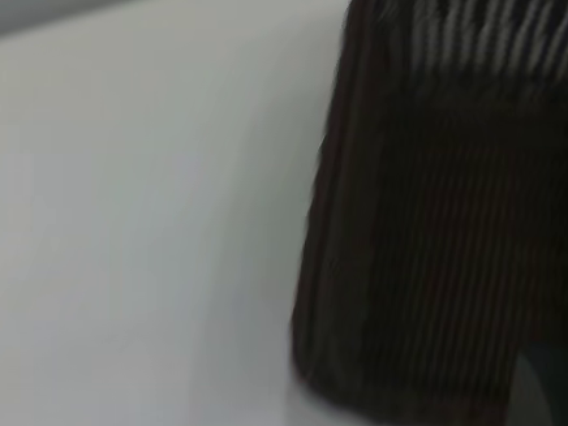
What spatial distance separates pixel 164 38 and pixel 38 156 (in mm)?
140

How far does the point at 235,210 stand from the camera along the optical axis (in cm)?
54.0

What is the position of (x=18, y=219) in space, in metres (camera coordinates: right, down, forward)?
(-0.181, 0.004, 0.543)

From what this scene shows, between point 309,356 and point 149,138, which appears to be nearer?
point 309,356

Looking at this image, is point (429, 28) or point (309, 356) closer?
point (309, 356)

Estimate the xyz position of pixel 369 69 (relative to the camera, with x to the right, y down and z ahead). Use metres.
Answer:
(0.058, -0.097, 0.545)

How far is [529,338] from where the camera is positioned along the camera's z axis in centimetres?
47.8

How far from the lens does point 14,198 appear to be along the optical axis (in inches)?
21.76

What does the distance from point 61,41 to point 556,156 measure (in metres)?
0.383

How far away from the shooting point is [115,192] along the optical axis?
55.3 cm

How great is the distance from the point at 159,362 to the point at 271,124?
19.4cm

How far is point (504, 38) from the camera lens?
55.5 centimetres

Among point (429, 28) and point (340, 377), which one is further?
point (429, 28)

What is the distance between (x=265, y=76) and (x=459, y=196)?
0.573 feet

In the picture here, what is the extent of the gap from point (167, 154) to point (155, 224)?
0.059 m

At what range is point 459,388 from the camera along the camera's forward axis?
462 millimetres

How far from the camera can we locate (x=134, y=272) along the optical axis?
1.703 feet

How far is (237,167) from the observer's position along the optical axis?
55.9cm

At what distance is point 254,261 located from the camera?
20.40 inches

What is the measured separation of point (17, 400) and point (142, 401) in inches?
2.95

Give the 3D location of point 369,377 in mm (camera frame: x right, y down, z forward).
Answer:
(50, 97, 469)
